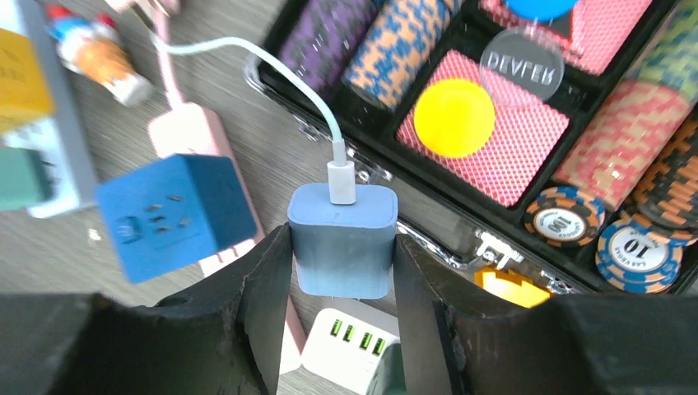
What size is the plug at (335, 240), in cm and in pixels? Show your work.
Physical size ≈ 3.8 cm
Opposite edges: (292, 240), (393, 242)
Size in pixels = sqrt((393 - 292)^2 + (242 - 240)^2) = 101 px
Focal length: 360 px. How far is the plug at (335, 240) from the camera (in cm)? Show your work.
Distance = focal length * physical size / size in pixels = 360 * 3.8 / 101 = 13.5 cm
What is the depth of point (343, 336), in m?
0.240
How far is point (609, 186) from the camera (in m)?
0.197
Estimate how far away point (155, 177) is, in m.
0.190
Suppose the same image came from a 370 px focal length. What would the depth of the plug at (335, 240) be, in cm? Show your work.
Distance = focal length * physical size / size in pixels = 370 * 3.8 / 101 = 13.9 cm
